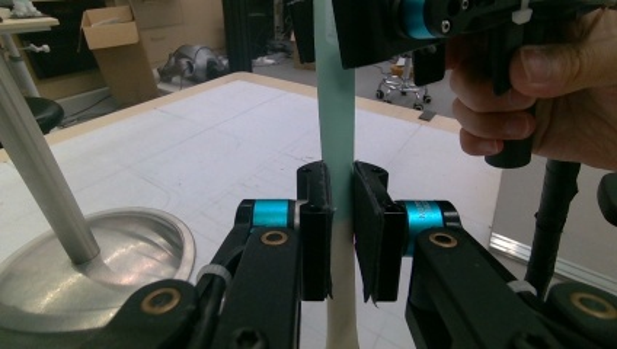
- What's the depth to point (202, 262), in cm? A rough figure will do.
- 26 cm.
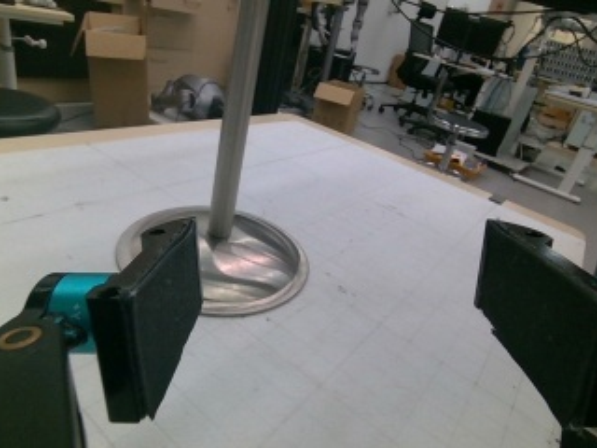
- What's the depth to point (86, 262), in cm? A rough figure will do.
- 28 cm.
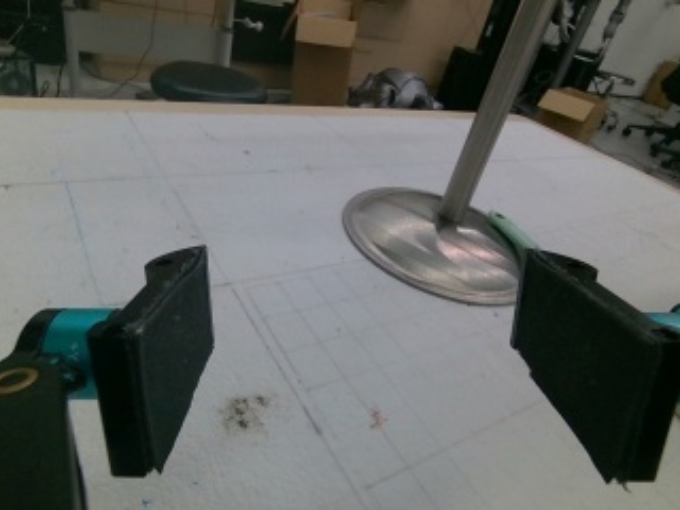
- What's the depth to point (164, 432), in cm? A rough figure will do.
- 7 cm.
